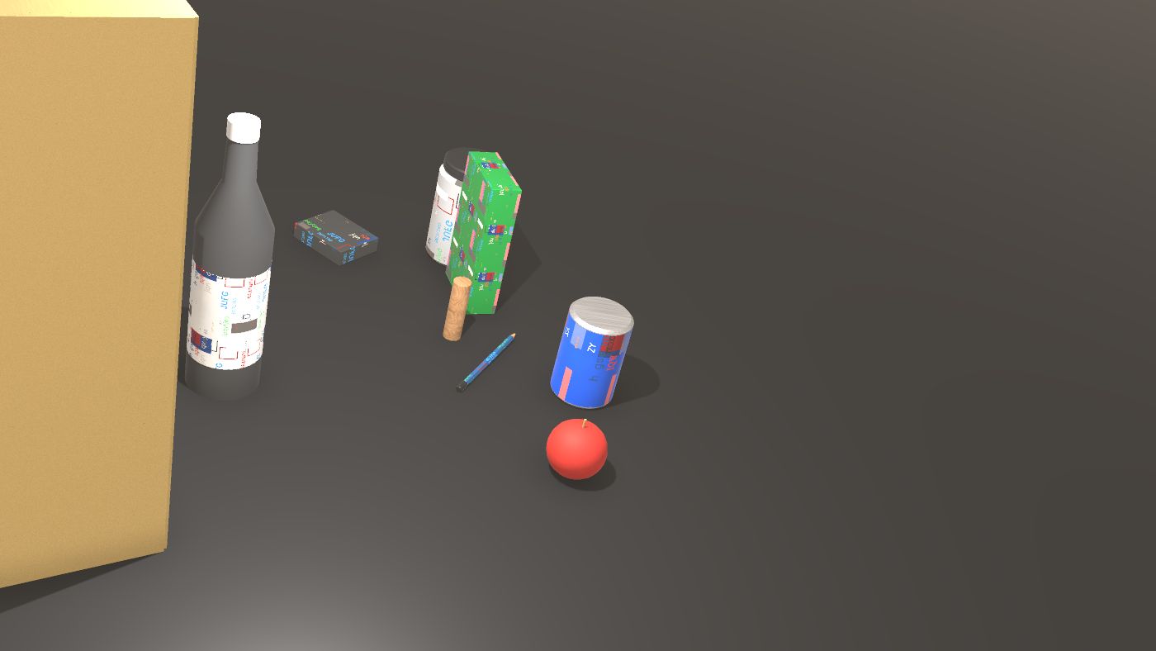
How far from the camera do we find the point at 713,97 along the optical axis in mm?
2316

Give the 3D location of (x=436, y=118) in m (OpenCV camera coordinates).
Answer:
(-0.226, -0.330, 1.964)

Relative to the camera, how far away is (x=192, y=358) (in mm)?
1256

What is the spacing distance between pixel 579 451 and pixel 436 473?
147 mm

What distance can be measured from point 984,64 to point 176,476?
90.96 inches

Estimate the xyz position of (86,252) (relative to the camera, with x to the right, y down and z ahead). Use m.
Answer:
(-0.352, -0.052, 0.881)

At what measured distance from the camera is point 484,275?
148.5 centimetres

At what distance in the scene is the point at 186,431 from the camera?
1.221m

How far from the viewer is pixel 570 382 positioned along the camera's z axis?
138.4cm

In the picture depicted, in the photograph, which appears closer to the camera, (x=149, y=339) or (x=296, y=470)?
(x=149, y=339)

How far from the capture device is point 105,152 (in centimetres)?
84.6

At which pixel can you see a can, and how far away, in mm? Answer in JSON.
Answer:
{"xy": [591, 352], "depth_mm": 1356}

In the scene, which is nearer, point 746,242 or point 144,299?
point 144,299

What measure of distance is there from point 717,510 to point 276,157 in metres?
0.838

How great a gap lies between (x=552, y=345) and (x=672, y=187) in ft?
1.786

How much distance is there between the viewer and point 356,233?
5.153 feet

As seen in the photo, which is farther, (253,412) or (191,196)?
(191,196)

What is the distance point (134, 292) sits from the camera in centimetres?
92.0

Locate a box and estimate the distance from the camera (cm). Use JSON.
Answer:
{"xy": [335, 237], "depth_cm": 155.1}
